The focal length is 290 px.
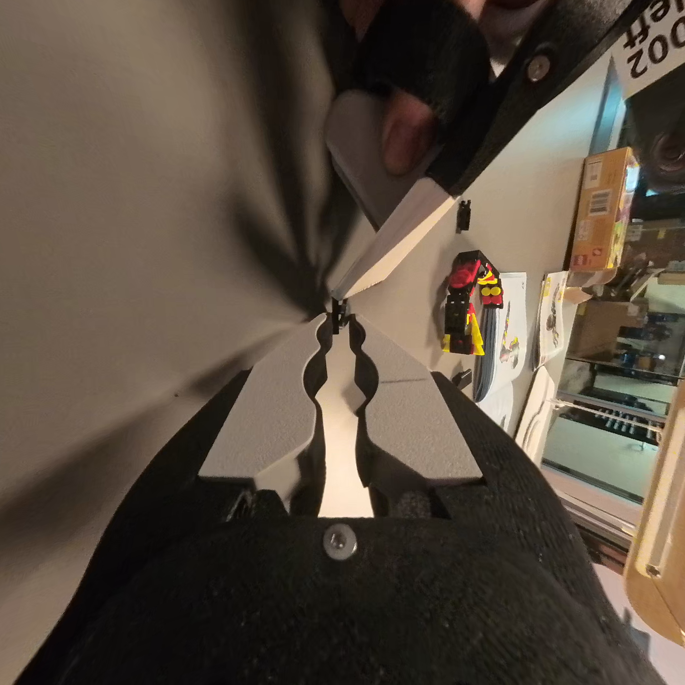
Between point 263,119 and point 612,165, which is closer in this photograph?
point 263,119

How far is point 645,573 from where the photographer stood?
1.171 feet

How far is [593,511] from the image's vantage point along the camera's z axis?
3195mm

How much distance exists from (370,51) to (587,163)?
487mm

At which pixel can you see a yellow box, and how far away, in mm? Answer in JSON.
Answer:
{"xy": [600, 211], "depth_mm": 408}

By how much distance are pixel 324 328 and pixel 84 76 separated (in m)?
0.103

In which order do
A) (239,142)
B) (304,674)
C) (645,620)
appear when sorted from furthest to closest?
(645,620) → (239,142) → (304,674)

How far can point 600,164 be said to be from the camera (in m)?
0.399

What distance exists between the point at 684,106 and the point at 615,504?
4466mm

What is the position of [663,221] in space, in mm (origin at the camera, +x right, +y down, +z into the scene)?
(3088, -1170, 2769)

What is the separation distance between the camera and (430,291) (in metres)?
0.216

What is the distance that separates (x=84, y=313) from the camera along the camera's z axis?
0.090 metres

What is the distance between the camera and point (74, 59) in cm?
7.9

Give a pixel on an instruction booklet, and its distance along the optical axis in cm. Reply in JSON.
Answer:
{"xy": [507, 333], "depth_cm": 30.9}

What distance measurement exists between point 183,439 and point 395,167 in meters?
0.116

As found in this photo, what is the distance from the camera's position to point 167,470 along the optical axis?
66 millimetres

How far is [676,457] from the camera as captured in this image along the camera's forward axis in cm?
35.4

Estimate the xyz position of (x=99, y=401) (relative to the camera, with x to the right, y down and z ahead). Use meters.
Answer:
(-0.082, 0.020, 0.097)
